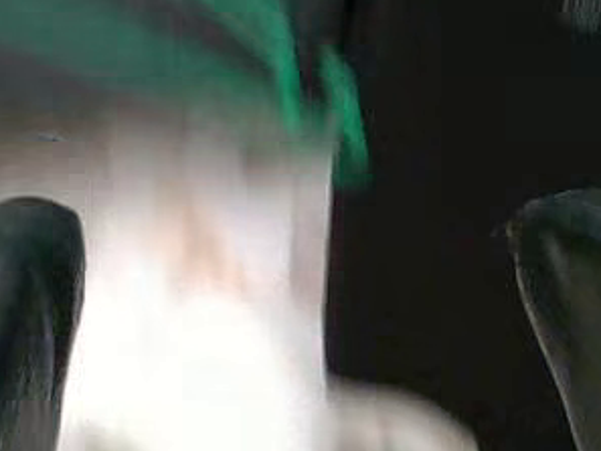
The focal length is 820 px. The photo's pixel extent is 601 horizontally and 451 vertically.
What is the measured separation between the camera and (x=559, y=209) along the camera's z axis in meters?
0.098

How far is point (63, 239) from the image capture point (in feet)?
0.274

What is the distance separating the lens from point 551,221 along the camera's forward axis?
0.098m

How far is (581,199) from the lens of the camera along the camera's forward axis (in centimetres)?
9.8

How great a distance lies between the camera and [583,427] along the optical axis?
0.312 ft

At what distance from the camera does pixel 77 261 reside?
88 mm

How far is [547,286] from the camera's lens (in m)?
0.099
